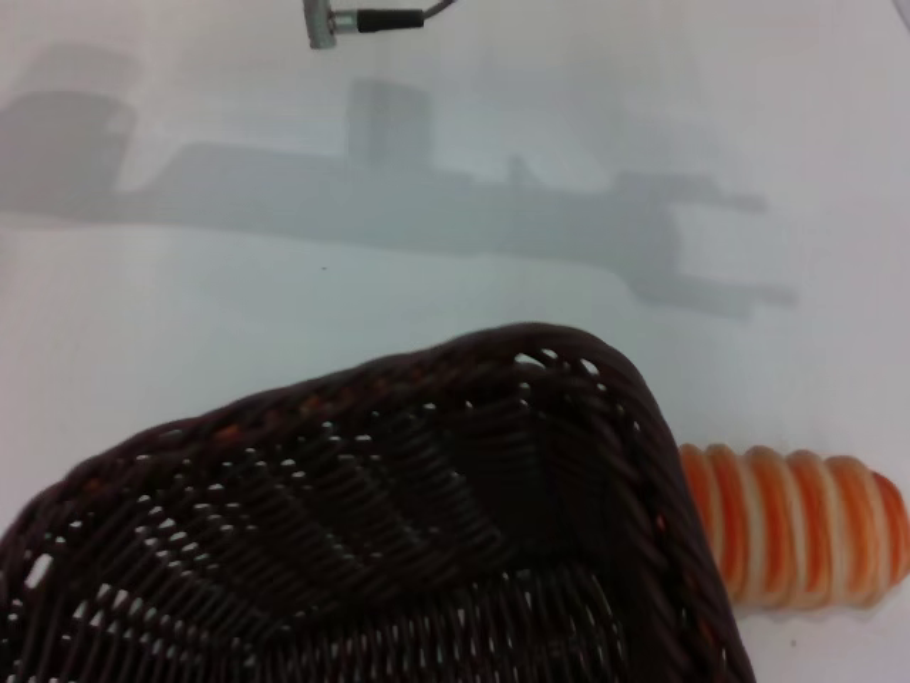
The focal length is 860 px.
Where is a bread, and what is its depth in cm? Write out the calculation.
Position in the image: (798, 527)
Endpoints: (794, 453), (794, 609)
Size in the image = 609 - 453 = 156 px
True size ≈ 5.9 cm
Depth = focal length · true size / size in the image = 860 · 5.9 / 156 = 32.5 cm
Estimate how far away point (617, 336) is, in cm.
41.2
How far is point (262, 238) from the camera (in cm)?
40.9
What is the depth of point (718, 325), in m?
0.427
